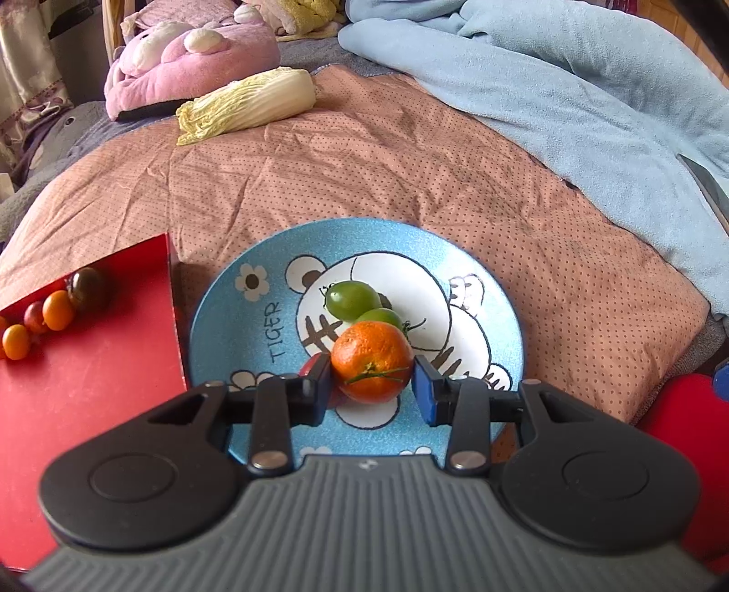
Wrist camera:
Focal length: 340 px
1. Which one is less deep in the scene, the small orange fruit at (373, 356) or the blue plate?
small orange fruit
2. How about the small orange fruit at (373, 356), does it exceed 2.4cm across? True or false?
true
